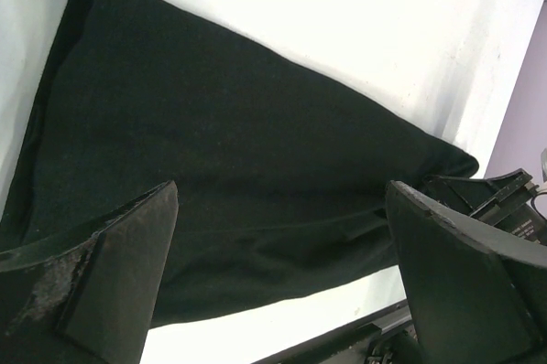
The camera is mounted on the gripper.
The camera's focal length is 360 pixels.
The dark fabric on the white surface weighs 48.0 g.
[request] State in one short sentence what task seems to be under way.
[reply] A robot seems to be handling or folding a piece of fabric.
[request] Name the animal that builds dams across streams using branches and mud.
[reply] The beaver
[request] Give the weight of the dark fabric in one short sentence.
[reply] The dark fabric weighs 48.0 g.
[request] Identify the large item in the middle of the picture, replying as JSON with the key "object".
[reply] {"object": "dark cloth"}
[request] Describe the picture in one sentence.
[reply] A dark cloth lies on a white surface, with the dark fingers of a gripper in the lower corners and part of some black equipment at the right.
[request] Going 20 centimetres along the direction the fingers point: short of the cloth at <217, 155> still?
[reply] nope
